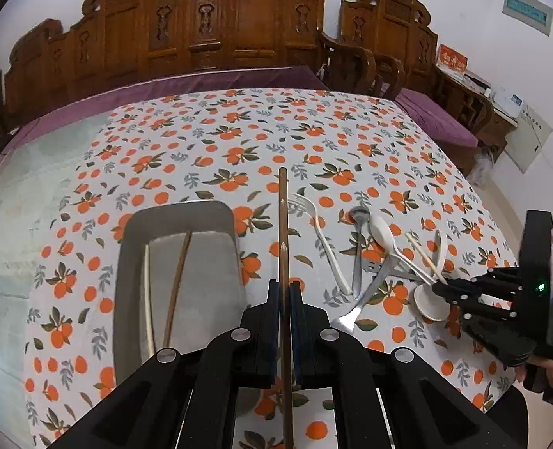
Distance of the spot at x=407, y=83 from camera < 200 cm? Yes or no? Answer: yes
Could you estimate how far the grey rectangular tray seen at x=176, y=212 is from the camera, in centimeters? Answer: 25.3 cm
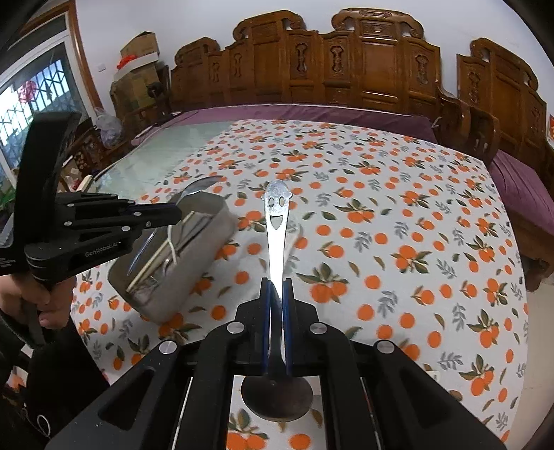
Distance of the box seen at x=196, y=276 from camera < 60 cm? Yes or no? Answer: yes
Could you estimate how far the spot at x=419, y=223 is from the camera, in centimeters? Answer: 29.8 cm
